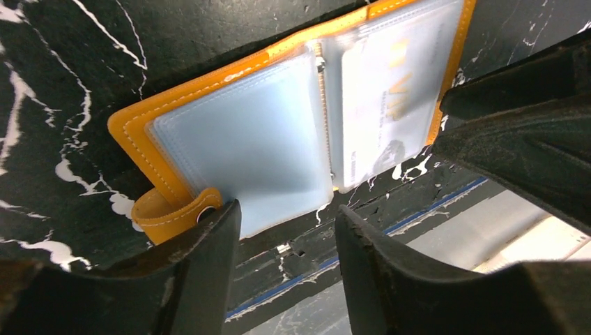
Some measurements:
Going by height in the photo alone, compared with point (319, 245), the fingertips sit higher.
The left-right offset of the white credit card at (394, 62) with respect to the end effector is 2 inches right.
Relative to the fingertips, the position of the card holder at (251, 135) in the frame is higher.
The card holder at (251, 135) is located 2 inches from the end effector's fingertips.
